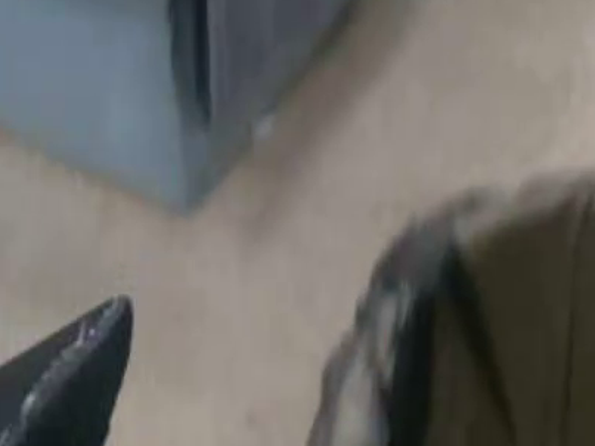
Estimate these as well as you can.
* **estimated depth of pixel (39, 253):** 23.6 inches
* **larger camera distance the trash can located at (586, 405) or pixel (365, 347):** the trash can located at (586, 405)
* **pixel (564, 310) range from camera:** 10.7 inches
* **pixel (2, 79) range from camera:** 25.1 inches
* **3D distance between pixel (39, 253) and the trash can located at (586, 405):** 17.5 inches
